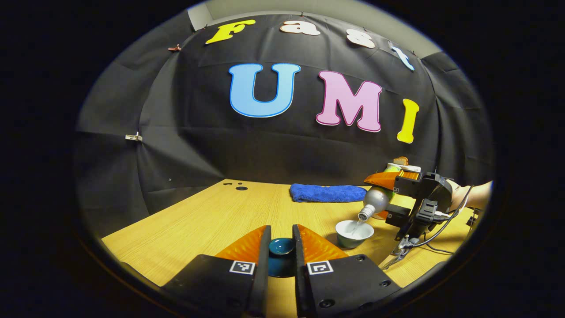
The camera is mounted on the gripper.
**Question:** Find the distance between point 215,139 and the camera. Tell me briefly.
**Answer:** Approximately 0.611 meters.

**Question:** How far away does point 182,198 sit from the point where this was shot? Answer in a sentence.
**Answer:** It's about 0.534 meters away.

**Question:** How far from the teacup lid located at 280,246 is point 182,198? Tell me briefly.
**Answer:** Roughly 0.650 meters.

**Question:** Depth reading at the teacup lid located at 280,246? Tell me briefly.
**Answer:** Roughly 0.105 meters.

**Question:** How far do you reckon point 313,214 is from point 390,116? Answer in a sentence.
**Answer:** I'd say 0.738 meters.

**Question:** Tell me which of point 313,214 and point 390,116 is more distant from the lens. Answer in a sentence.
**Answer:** Point 390,116 lies farther out.

